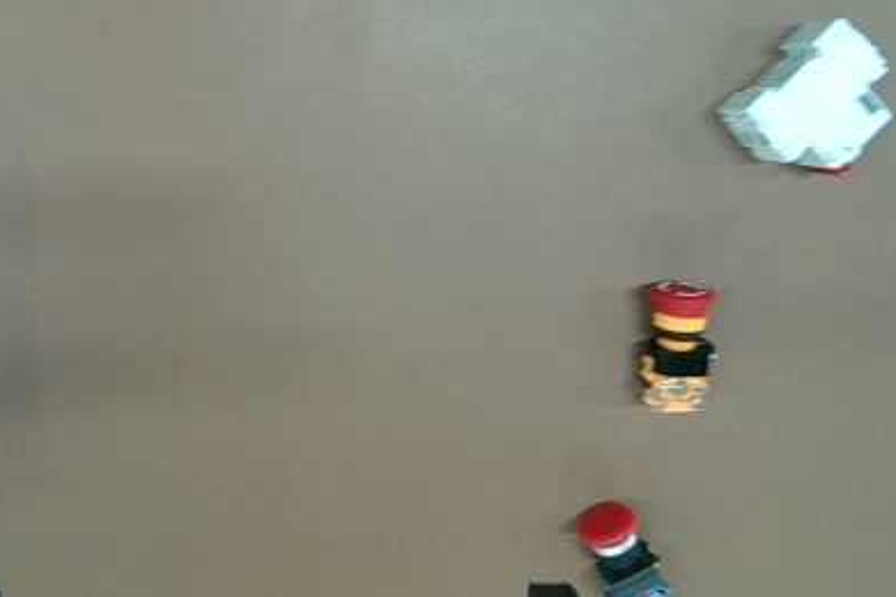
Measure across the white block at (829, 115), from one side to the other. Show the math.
Real size ≈ 7.2 cm
Edges: (775, 62), (863, 149)
Size in pixels = √((863 - 775)² + (149 - 62)²) = 124 px
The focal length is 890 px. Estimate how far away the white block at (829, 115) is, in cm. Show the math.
Distance from the camera = focal length · real size / size in pixels = 890 · 7.2 / 124 = 51.7 cm
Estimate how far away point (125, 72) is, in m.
0.513
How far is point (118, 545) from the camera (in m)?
0.571
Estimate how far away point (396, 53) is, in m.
0.521
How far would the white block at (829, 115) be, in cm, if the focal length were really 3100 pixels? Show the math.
Distance from the camera = focal length · real size / size in pixels = 3100 · 7.2 / 124 = 180.0 cm
